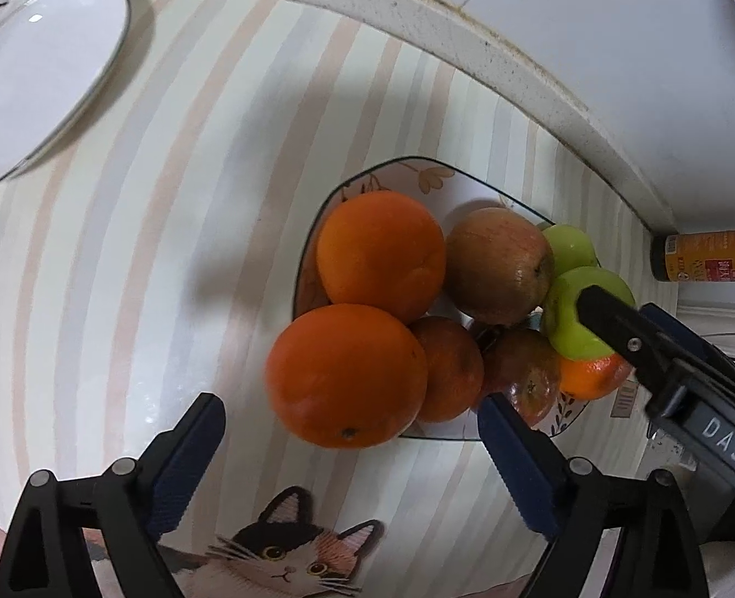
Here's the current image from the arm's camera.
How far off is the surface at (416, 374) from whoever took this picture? 121 mm.
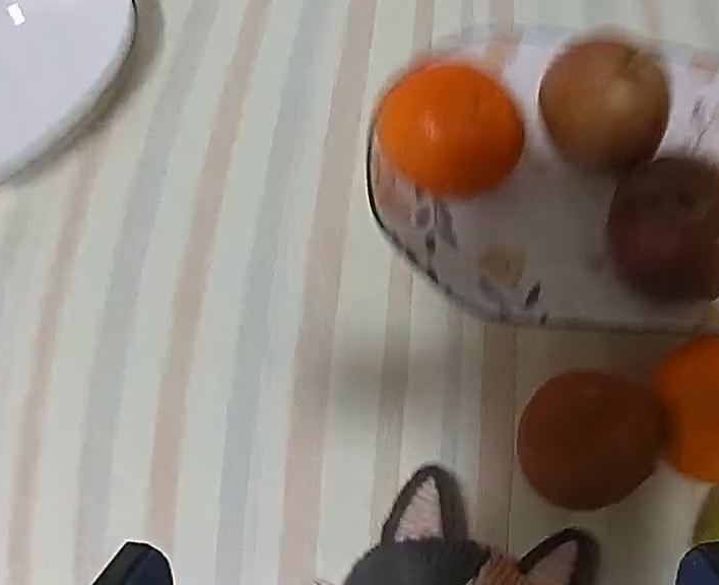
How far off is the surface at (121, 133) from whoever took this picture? 329 mm.
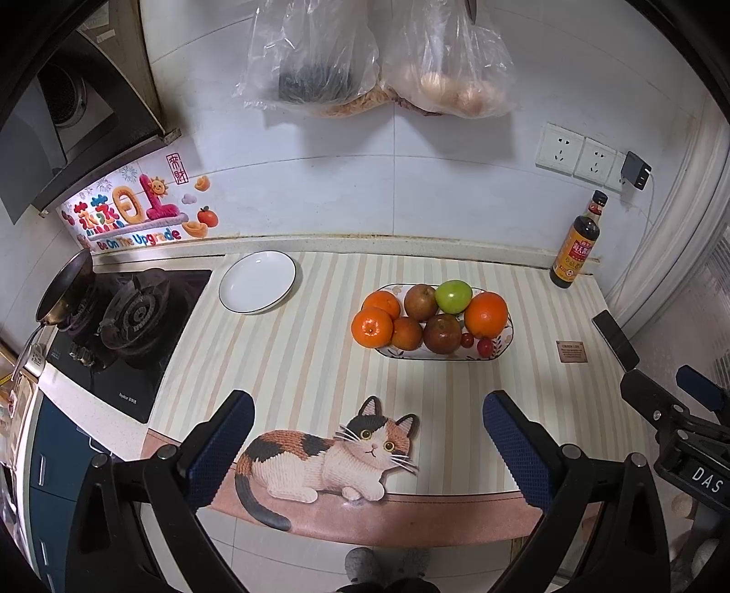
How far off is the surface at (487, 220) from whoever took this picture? 520 mm.
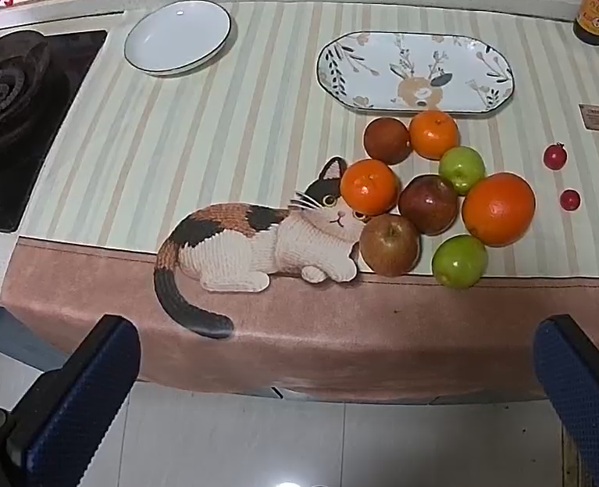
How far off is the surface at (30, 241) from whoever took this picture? 569 mm.
